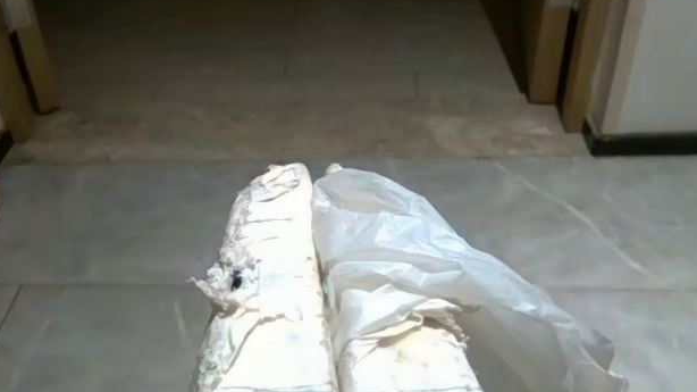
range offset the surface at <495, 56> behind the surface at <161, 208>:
0.47m
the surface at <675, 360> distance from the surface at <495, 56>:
0.94m
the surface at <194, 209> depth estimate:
1.31m
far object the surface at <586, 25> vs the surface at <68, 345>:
the surface at <586, 25>
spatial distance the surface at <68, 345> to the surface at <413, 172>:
0.69m
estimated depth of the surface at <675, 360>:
1.02m
